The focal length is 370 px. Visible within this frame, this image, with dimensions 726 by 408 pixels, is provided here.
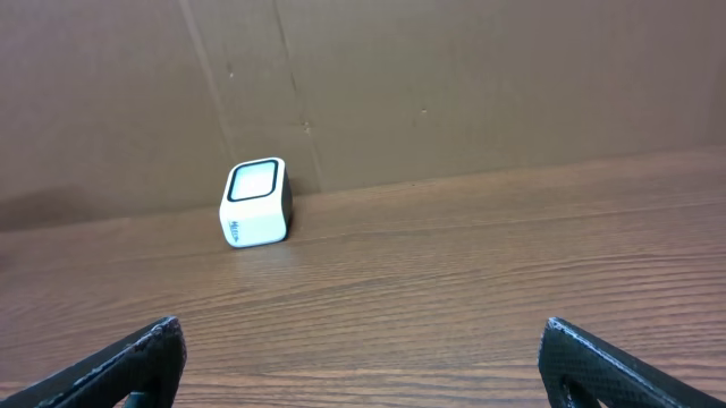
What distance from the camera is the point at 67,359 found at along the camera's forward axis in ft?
1.245

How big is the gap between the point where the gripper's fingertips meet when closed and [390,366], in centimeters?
22.9

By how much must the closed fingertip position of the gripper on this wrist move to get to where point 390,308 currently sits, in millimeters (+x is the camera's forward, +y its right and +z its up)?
(265, 30, -69)

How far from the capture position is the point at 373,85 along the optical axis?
1.849 feet

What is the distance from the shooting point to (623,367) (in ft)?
0.218

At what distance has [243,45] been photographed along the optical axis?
0.561 metres

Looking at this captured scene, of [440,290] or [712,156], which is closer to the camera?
[440,290]

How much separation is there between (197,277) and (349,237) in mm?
203

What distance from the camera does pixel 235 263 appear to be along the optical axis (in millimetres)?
489

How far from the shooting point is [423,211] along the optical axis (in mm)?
522

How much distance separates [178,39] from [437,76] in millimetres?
403

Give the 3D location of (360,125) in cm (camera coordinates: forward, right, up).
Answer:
(59.3, 0.1, 12.4)

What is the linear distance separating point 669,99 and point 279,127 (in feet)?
1.914

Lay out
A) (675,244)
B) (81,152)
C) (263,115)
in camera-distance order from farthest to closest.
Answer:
(81,152) > (263,115) > (675,244)

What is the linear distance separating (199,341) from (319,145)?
1.164 feet

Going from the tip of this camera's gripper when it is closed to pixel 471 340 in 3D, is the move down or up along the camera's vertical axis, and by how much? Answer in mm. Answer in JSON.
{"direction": "down", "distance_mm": 81}

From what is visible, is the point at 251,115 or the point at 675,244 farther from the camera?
the point at 251,115

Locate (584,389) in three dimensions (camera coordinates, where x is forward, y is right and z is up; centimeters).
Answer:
(7.8, 4.8, -4.0)

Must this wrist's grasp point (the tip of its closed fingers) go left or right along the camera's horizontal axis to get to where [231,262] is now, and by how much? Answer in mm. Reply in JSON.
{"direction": "left", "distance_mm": 172}

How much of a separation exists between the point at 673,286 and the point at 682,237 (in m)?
0.087

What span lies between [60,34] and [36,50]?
0.058 meters

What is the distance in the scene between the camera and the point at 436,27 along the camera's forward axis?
51.7cm

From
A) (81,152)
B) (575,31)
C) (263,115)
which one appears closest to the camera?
(575,31)

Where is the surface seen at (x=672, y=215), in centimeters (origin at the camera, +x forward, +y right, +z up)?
(40.8, 35.0, -1.5)

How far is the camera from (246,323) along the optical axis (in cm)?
37.8

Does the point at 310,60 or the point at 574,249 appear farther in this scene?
the point at 310,60

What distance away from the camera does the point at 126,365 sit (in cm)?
7.3
